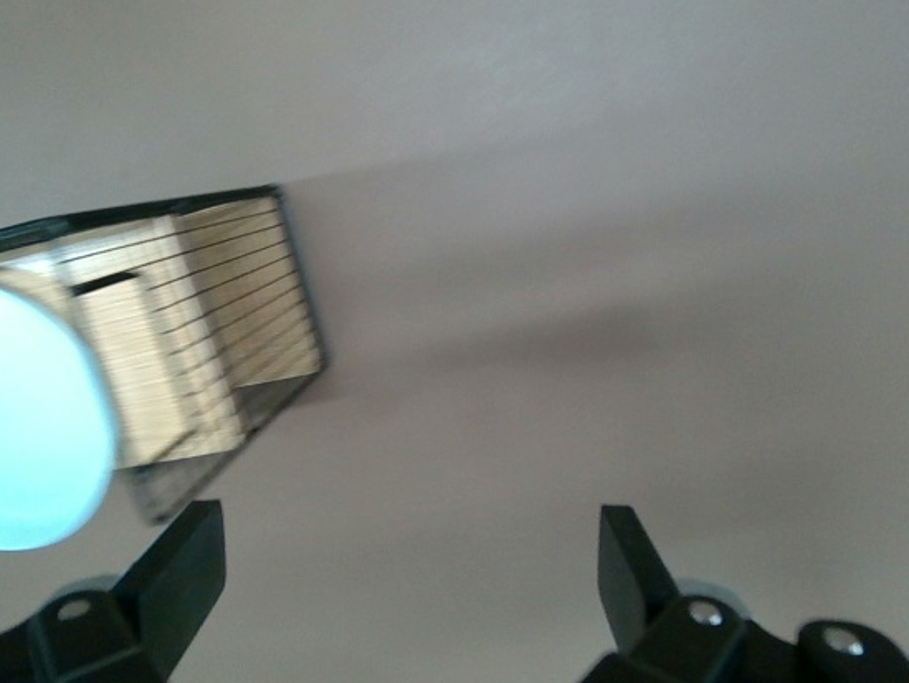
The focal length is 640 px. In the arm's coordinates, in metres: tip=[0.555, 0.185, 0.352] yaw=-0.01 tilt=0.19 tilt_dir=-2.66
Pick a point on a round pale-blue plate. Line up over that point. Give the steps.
Round pale-blue plate: at (2, 410)
Where the gripper would land: (516, 274)
Gap right in the picture ≈ -0.322 m
Gap up in the picture ≈ -0.067 m
Picture right, in the arm's axes = (cos(yaw), sin(yaw)) = (cos(-0.01), sin(-0.01)) = (1.000, -0.010)
Picture up, in the arm's axes = (-sin(yaw), cos(yaw)) = (0.010, 1.000)
Move = gap right × picture right + gap up × picture up = -0.322 × (1.000, -0.010) + (-0.067) × (0.010, 1.000) = (-0.323, -0.064) m
New position = tip + move = (0.555, 0.185) + (-0.323, -0.064) = (0.232, 0.121) m
Length of the move = √((-0.323)² + (-0.064)²) = 0.329 m
Lined up to begin with (within 0.02 m)? 0.329 ≥ 0.02, so no
